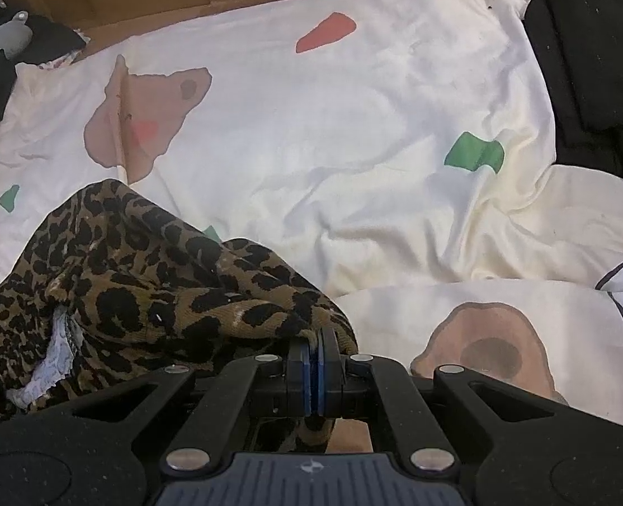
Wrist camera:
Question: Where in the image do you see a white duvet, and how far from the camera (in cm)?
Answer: <347, 141>, 31.0 cm

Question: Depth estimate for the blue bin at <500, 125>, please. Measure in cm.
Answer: I don't see a blue bin.

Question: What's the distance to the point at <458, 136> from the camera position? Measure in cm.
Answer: I'd say 28.1 cm.

